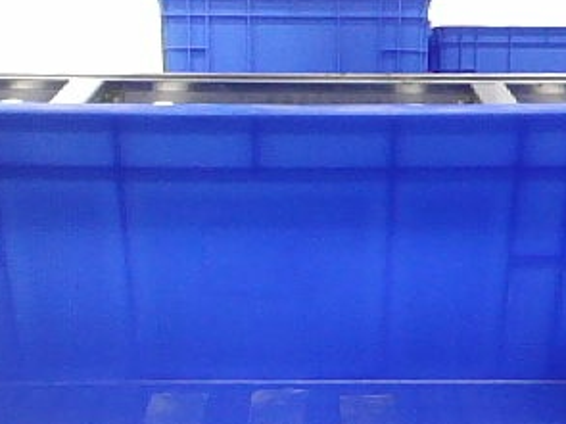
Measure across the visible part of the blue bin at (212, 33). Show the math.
True size ~ 42.6 cm
Edges: (164, 34), (428, 34)
Size in pixels = 428 - 164 = 264 px
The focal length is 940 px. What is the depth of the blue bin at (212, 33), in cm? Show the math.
Depth = focal length * true size / size in pixels = 940 * 42.6 / 264 = 151.7 cm
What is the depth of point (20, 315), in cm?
51.3
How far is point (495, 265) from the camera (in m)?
0.506
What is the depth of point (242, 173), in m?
0.481
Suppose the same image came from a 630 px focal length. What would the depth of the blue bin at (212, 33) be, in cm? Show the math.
Depth = focal length * true size / size in pixels = 630 * 42.6 / 264 = 101.7 cm
